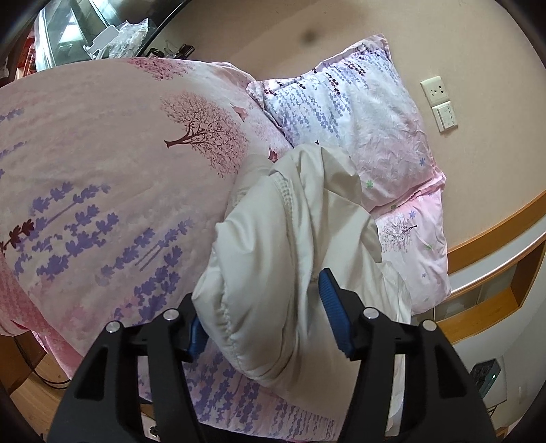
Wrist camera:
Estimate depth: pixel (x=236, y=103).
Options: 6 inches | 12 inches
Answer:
12 inches
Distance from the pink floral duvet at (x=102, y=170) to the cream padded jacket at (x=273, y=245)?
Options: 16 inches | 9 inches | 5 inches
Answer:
5 inches
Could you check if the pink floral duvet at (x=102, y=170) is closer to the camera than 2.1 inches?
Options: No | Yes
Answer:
No
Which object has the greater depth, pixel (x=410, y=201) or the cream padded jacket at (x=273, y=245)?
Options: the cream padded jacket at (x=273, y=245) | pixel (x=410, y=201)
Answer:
pixel (x=410, y=201)
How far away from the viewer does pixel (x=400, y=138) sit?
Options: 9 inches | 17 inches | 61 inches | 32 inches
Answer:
17 inches
